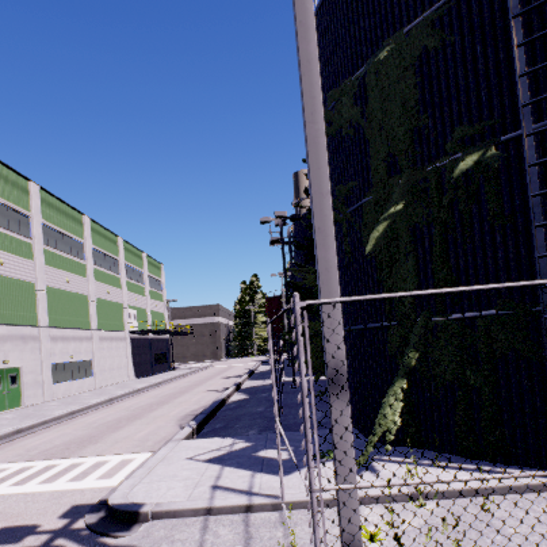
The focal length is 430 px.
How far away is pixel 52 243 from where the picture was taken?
32541 mm

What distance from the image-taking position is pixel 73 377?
3278cm

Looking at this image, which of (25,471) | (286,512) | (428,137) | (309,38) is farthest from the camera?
(25,471)

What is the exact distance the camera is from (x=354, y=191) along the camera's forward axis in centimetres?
1162

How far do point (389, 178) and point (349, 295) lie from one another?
3.24 meters

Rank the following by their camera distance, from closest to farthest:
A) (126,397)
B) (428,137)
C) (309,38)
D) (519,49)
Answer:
1. (309,38)
2. (519,49)
3. (428,137)
4. (126,397)

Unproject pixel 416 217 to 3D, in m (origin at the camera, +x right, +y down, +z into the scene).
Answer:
(3.02, -1.12, 9.46)

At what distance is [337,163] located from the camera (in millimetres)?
12485

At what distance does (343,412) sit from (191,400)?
21.3m

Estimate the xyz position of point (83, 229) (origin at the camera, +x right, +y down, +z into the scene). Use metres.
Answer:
(-16.49, -3.53, 37.96)

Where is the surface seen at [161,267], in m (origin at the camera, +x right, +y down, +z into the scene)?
(-15.92, -0.45, 61.84)

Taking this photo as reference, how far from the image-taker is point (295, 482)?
298 inches

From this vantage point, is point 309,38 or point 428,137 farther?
point 428,137

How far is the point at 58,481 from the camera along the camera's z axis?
970cm

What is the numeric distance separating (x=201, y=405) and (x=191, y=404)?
1052 mm

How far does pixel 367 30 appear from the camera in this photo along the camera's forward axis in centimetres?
1115

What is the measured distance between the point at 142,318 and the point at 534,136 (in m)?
48.2

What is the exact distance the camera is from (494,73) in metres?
8.49

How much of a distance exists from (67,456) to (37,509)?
460cm

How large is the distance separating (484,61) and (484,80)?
0.34 meters

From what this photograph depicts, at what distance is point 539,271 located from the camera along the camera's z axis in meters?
7.29

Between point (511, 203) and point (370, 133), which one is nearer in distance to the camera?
point (511, 203)

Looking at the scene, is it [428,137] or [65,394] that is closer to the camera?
[428,137]
